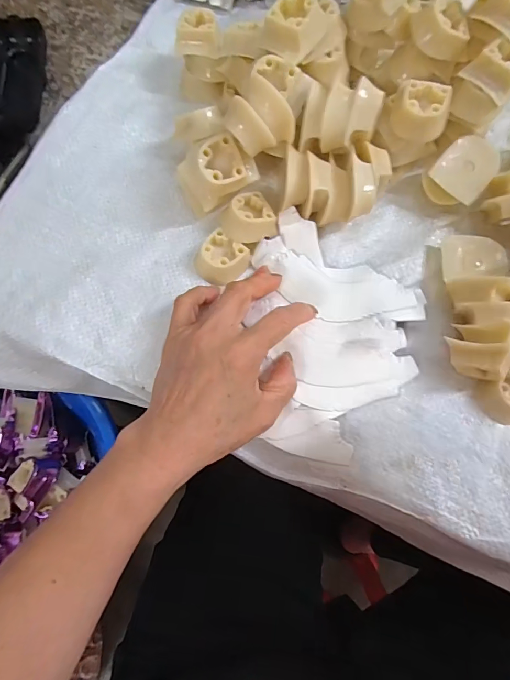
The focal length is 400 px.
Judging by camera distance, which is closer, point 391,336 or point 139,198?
point 391,336

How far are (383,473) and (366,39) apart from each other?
323 millimetres

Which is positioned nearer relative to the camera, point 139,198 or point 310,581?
point 139,198

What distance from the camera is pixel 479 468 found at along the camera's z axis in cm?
26.8

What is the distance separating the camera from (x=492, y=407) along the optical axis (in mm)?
274

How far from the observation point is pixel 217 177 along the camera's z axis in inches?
10.90

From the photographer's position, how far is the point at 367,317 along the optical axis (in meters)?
0.284

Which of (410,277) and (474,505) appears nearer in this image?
(474,505)

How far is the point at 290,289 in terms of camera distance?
0.300 metres

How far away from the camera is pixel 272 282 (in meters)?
0.284

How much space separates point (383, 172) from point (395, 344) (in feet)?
0.406

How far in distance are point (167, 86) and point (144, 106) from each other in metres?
0.030

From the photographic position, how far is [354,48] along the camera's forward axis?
320 mm

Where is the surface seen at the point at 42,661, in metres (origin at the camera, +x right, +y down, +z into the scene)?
(-0.110, 0.166, 0.205)

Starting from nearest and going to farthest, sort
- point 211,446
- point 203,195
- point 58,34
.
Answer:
point 211,446, point 203,195, point 58,34

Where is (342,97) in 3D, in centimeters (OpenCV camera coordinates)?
(5.9, -16.3, 26.8)

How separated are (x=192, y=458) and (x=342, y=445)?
102mm

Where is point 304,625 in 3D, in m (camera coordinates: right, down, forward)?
(0.045, 0.262, 0.365)

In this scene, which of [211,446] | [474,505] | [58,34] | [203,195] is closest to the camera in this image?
[211,446]

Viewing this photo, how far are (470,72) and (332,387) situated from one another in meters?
0.241

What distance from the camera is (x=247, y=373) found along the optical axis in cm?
23.3

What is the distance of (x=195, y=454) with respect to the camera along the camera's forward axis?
232 millimetres

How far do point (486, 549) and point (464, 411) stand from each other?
8.8 centimetres
